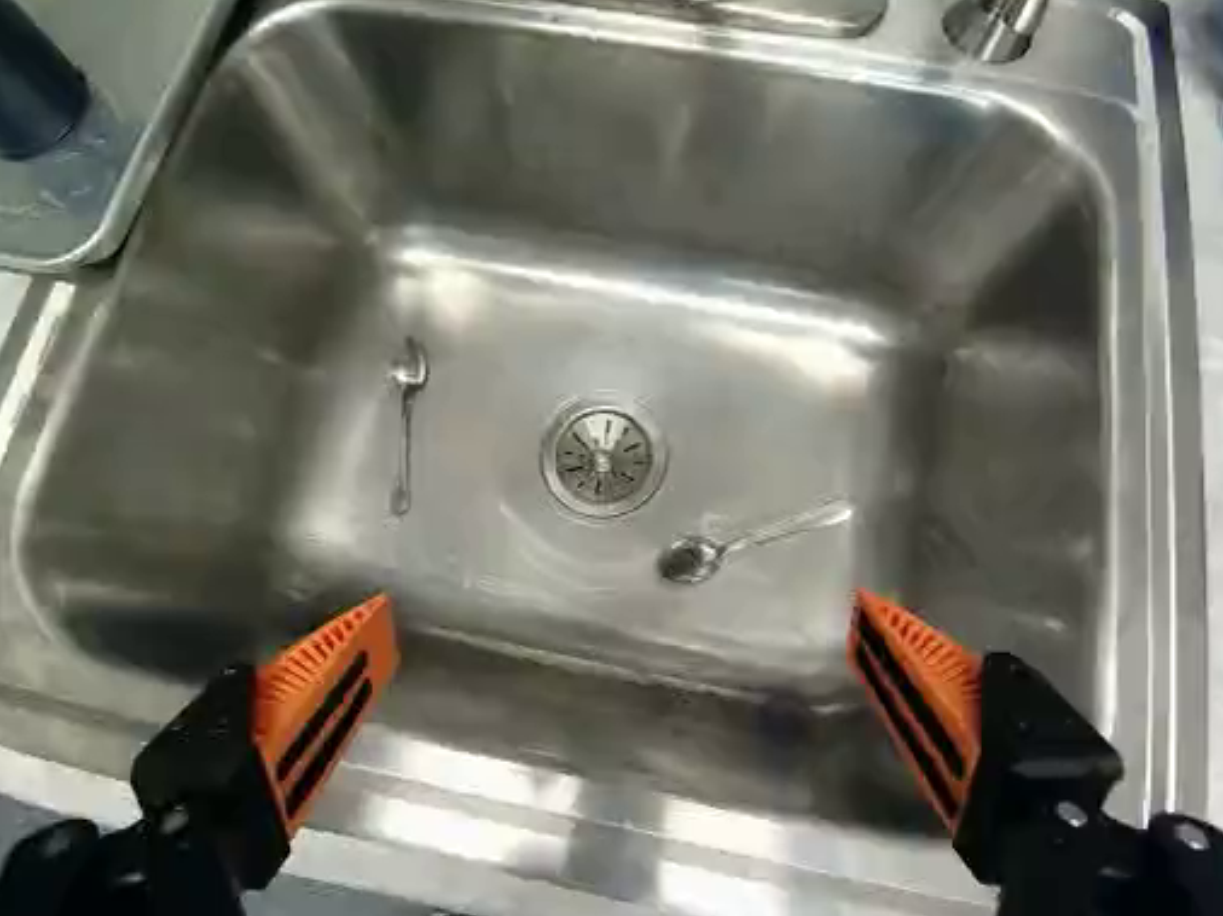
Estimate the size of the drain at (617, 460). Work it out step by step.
True span ≈ 10.5 cm
Edges: (542, 460), (663, 460)
Span in pixels = 663 - 542 = 121 px
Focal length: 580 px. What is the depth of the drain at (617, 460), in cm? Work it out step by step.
Distance from the camera = focal length × true span / span in pixels = 580 × 10.5 / 121 = 50.3 cm
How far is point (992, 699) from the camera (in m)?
0.119
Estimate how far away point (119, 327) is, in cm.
32.9
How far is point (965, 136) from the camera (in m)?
0.357
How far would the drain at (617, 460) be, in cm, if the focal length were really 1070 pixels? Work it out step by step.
Distance from the camera = focal length × true span / span in pixels = 1070 × 10.5 / 121 = 92.9 cm
